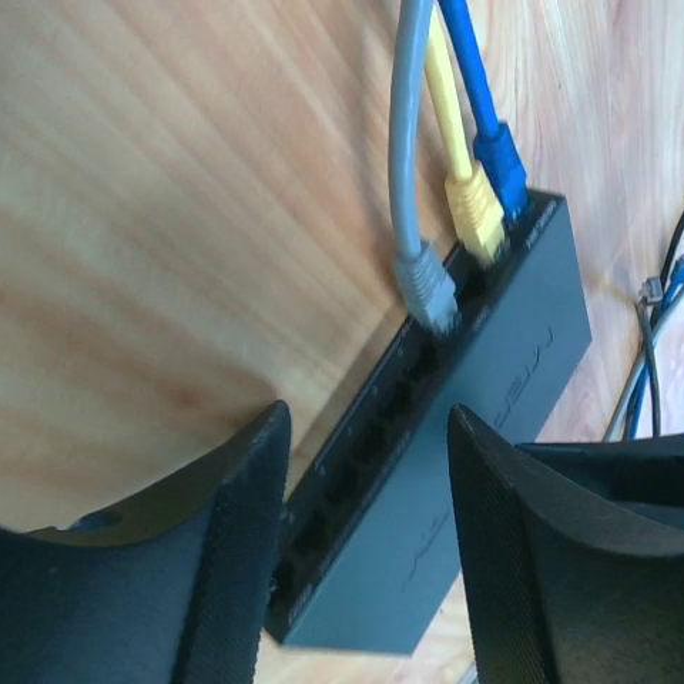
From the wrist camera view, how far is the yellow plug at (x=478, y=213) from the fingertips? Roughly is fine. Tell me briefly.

The yellow plug at (x=478, y=213) lies roughly 7 cm from the fingertips.

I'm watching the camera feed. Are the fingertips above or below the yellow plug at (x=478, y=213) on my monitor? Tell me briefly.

The fingertips appear below the yellow plug at (x=478, y=213) in the picture.

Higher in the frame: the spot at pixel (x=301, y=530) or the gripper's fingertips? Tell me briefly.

In the frame, the gripper's fingertips appear higher than the spot at pixel (x=301, y=530).

